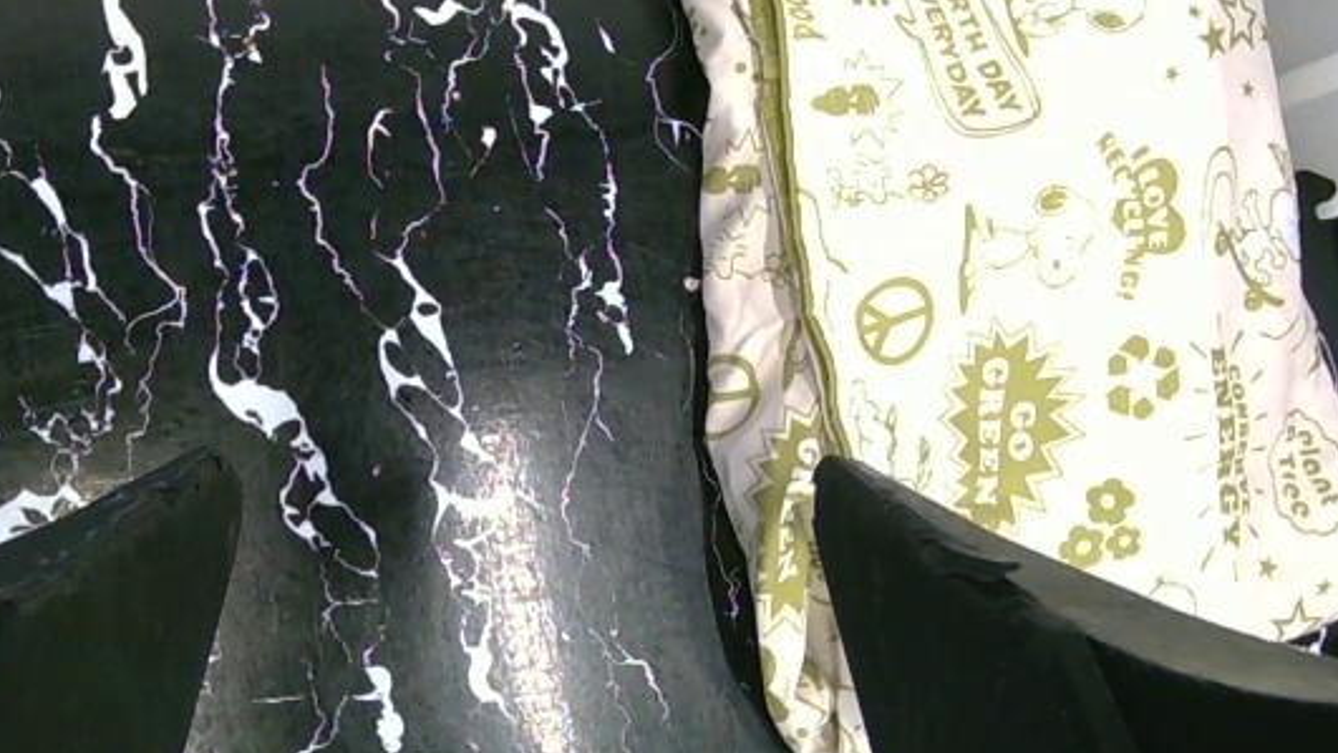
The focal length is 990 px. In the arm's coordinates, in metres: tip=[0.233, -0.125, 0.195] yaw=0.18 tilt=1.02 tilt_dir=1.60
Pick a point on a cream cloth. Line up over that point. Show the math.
Cream cloth: at (999, 212)
Going straight down, the gripper lands at: (404, 478)
Offset right in the picture ≈ 0.199 m
Offset up in the picture ≈ 0.094 m
Picture right, in the arm's axes = (cos(yaw), sin(yaw)) = (cos(0.18), sin(0.18)) = (0.984, 0.179)
Picture up, in the arm's axes = (-sin(yaw), cos(yaw)) = (-0.179, 0.984)
Move = offset right * picture right + offset up * picture up = 0.199 * (0.984, 0.179) + 0.094 * (-0.179, 0.984) = (0.179, 0.128) m
Goal = tip + move = (0.233, -0.125) + (0.179, 0.128) = (0.412, 0.003) m
Length of the move = sqrt(0.179^2 + 0.128^2) = 0.220 m
Lined up before moving (within 0.02 m)? 0.220 >= 0.02, so no
